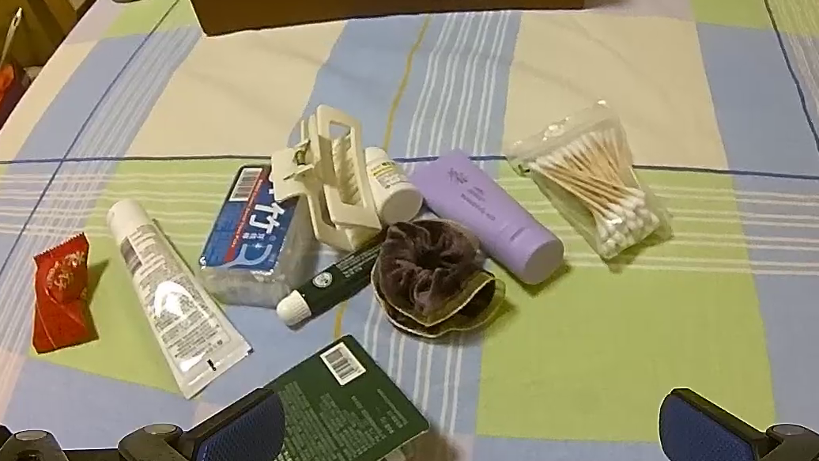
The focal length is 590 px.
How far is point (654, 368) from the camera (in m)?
0.268
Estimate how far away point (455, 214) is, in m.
0.316
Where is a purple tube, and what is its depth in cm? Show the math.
Position in the image: (458, 191)
Endpoints: (473, 232), (507, 194)
Size in the image = sqrt((507 - 473)^2 + (232 - 194)^2) = 51 px
Actual size: about 2.7 cm
Depth = focal length * actual size / size in the image = 590 * 2.7 / 51 = 31.2 cm
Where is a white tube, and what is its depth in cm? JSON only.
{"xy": [198, 341], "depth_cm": 28.5}
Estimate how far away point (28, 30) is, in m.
0.907
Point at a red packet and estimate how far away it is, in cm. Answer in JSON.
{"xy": [62, 316], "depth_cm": 28.6}
